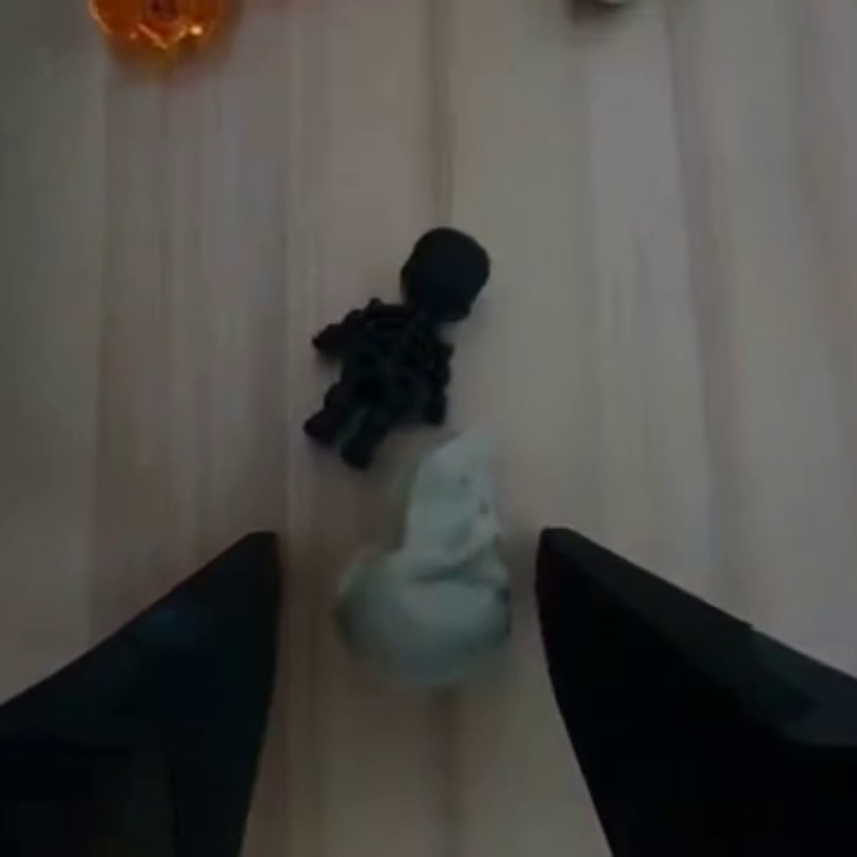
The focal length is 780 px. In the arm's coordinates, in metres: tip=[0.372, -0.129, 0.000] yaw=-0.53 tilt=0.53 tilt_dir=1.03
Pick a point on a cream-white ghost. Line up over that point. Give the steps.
Cream-white ghost: at (432, 584)
Going straight down, the gripper lands at: (404, 565)
Gap right in the image ≈ 0.001 m
Gap up in the image ≈ -0.002 m
Image right, in the arm's axes = (cos(yaw), sin(yaw)) = (cos(-0.53), sin(-0.53)) = (0.863, -0.506)
Image up, in the arm's axes = (-sin(yaw), cos(yaw)) = (0.506, 0.863)
Move = gap right × image right + gap up × image up = 0.001 × (0.863, -0.506) + (-0.002) × (0.506, 0.863) = (0.000, -0.002) m
New position = tip + move = (0.372, -0.129) + (0.000, -0.002) = (0.372, -0.131) m
Distance to move = √(0.000² + (-0.002)²) = 0.002 m
Lined up before the move (within 0.02 m)? 0.002 < 0.02, so yes
